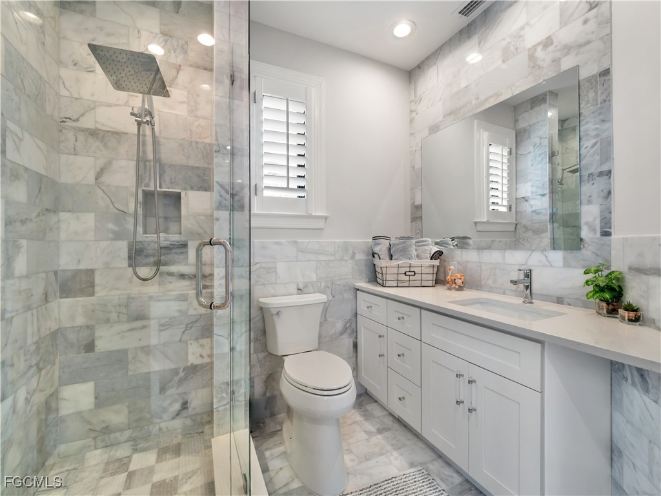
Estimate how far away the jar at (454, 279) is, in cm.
182.7
